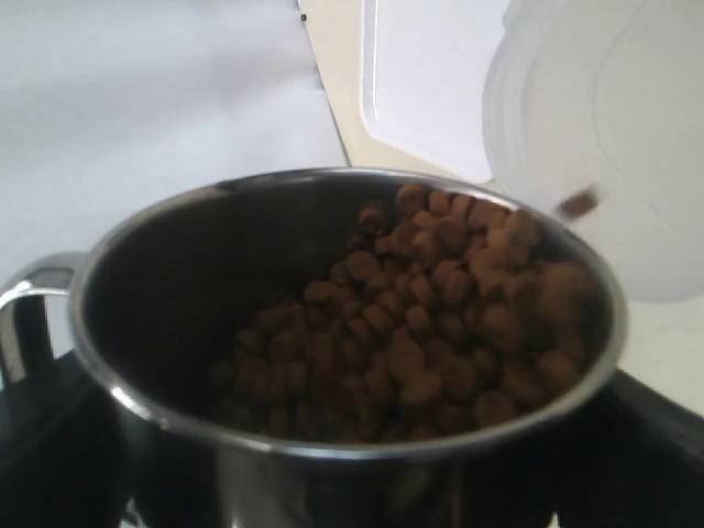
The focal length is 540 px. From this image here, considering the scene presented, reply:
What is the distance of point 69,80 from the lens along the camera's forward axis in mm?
506

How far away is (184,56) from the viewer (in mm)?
550

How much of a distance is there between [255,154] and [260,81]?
0.083m

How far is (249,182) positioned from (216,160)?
42.0 cm

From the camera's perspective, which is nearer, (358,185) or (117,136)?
(358,185)

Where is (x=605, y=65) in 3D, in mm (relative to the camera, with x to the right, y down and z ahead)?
(69, -47, 147)

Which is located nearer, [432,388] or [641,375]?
[432,388]

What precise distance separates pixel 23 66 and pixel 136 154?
4.85 inches

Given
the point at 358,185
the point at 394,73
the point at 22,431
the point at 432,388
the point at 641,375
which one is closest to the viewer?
the point at 22,431

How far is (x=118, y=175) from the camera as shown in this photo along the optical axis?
19.71 inches

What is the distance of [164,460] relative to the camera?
0.071 m

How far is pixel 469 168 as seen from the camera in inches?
15.89

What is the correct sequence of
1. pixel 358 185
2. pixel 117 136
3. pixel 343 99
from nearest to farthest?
pixel 358 185 → pixel 117 136 → pixel 343 99

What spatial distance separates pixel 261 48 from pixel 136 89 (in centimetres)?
13.8

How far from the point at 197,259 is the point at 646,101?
4.98 inches

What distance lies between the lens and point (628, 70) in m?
0.149

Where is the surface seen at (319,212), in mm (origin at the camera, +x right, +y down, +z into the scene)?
(-8, -7, 139)

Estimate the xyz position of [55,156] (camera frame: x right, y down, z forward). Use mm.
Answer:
(-261, -73, 487)

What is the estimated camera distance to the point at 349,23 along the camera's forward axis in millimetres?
521

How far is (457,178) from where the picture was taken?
16.71 inches

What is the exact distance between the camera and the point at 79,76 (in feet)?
1.674

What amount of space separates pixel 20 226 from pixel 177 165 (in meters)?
0.141

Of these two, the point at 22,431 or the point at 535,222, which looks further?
the point at 535,222
